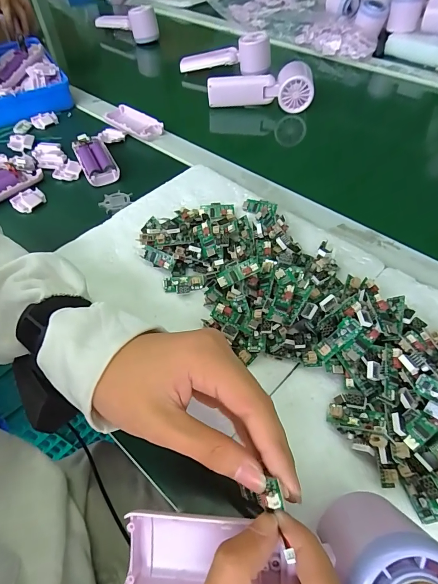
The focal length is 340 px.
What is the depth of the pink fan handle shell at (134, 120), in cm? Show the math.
Edges: (110, 111), (161, 135)
Physical span ≈ 8.7 cm
Span in the image = √((161 − 110)² + (135 − 111)²) = 56 px
Depth = focal length × physical span / span in the image = 340 × 8.7 / 56 = 52.8 cm
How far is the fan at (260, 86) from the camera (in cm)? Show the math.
Edges: (209, 104), (313, 84)
Physical span ≈ 17.3 cm
Span in the image = √((313 − 209)² + (104 − 84)²) = 106 px
Depth = focal length × physical span / span in the image = 340 × 17.3 / 106 = 55.5 cm
